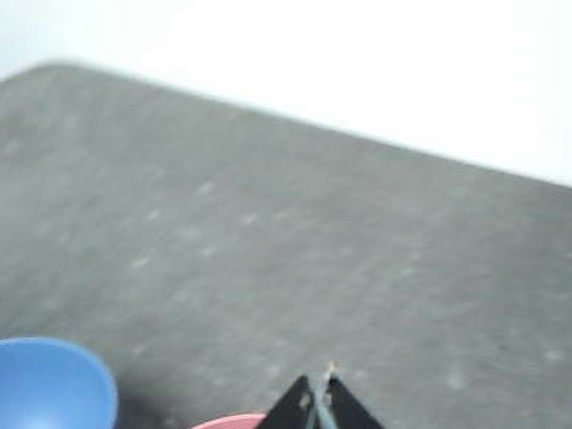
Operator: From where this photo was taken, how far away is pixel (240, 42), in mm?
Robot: 879 mm
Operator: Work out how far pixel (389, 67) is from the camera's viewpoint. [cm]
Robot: 79.1 cm
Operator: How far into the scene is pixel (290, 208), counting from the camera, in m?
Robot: 0.715 m
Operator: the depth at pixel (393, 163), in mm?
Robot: 793 mm
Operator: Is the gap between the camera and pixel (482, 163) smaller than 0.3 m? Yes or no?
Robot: No
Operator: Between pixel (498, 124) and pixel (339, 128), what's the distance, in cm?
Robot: 20.6 cm
